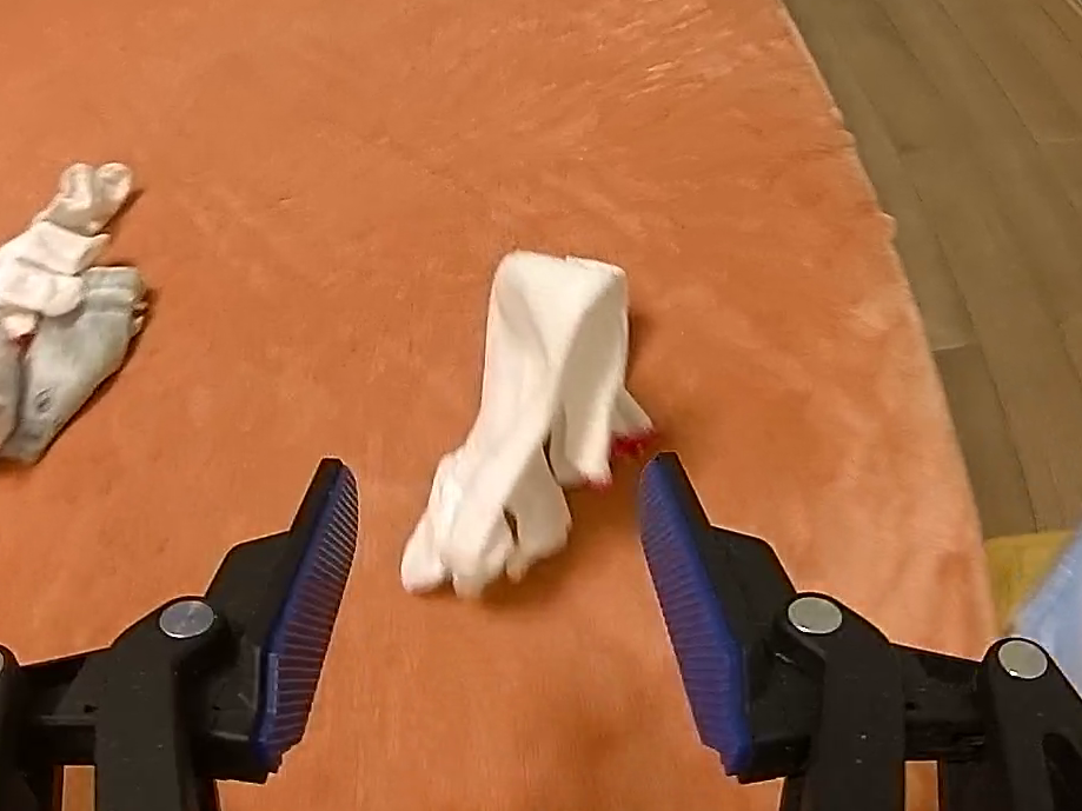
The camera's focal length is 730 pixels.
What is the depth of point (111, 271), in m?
0.300
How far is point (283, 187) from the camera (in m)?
0.328
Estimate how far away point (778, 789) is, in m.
0.147
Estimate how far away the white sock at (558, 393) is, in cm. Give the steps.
Physical size ≈ 8.5 cm
Edges: (499, 580), (601, 262)
Size in pixels = √((601 - 499)² + (580 - 262)²) = 334 px
Distance from the camera = focal length × physical size / size in pixels = 730 × 8.5 / 334 = 18.6 cm
